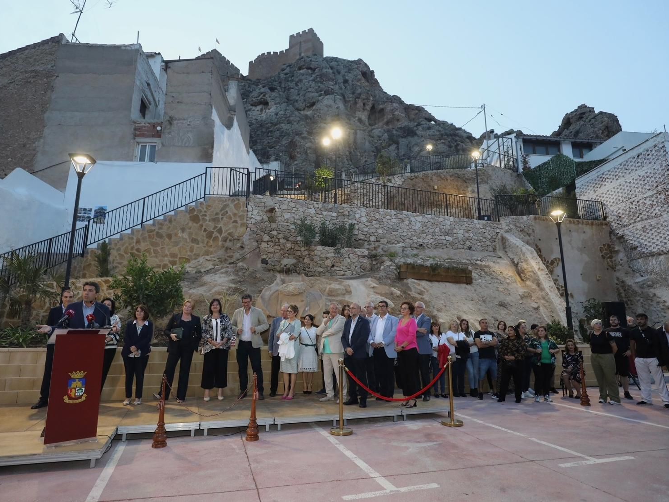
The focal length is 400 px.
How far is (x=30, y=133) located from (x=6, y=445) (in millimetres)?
18190

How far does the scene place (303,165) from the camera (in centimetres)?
3257

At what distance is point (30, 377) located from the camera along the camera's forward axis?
641cm

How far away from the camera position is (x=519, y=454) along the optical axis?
436 centimetres

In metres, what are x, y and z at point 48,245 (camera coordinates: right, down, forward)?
(-8.33, -0.16, 11.43)

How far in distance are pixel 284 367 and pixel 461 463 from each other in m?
3.52

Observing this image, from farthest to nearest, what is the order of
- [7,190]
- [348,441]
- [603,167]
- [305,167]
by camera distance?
[305,167], [603,167], [7,190], [348,441]

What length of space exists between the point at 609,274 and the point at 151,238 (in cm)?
1889

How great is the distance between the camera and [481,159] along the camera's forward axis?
104ft

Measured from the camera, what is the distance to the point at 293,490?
3356 millimetres

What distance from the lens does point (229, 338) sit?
6525mm

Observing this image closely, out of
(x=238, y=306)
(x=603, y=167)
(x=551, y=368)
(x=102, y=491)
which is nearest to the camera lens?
(x=102, y=491)

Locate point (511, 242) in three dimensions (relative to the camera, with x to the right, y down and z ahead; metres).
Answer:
(7.13, -0.34, 16.03)

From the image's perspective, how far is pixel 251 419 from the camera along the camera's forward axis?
16.1 feet

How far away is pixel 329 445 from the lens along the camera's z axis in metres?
4.65

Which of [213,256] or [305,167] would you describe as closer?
[213,256]

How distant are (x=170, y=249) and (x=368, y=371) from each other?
8.32m

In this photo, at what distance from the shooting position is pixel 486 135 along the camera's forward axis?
114 ft

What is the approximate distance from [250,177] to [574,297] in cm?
1415

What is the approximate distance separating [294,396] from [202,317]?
126 inches

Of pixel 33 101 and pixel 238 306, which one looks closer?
pixel 238 306

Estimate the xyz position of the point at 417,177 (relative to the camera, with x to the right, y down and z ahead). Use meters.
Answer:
(5.31, -4.73, 25.32)

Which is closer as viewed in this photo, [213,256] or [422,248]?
[213,256]
